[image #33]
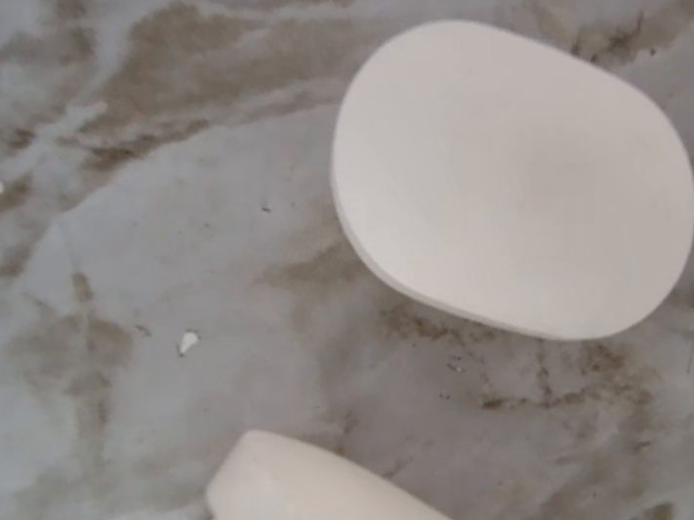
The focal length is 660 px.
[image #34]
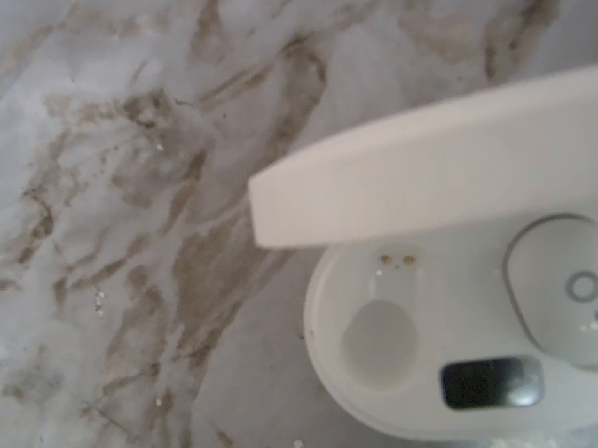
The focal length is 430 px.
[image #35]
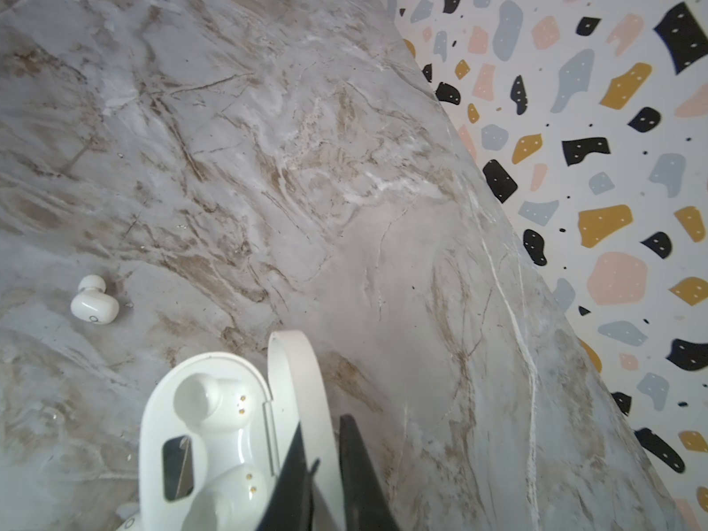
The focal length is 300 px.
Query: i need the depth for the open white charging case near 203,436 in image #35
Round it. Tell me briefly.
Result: Depth: 9 cm.
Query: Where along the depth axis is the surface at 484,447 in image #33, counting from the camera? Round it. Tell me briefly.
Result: Somewhere near 12 cm.
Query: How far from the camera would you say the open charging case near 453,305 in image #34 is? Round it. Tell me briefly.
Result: 7 cm.
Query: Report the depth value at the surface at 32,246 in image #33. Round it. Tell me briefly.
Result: It's 12 cm away.
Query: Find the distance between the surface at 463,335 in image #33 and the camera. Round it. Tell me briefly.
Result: That's 12 cm.
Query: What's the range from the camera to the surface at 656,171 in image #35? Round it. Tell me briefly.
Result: The depth is 34 cm.
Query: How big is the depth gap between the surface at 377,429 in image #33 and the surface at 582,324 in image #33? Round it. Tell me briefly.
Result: 2 cm farther.
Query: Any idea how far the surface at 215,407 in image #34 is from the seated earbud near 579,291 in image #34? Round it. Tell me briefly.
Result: approx 8 cm
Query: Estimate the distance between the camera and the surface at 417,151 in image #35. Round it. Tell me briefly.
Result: Depth: 38 cm.
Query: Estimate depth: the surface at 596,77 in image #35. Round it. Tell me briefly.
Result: Approximately 35 cm.
